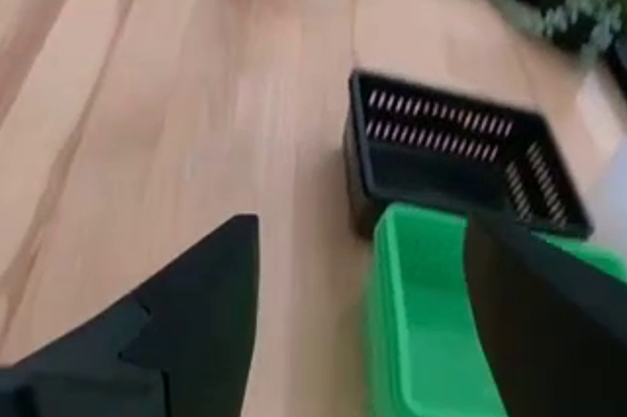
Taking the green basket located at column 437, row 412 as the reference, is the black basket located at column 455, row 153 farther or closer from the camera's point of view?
farther
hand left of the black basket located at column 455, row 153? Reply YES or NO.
YES
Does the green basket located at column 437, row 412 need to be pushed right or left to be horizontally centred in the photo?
left
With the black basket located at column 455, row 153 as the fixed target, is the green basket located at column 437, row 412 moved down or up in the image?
up
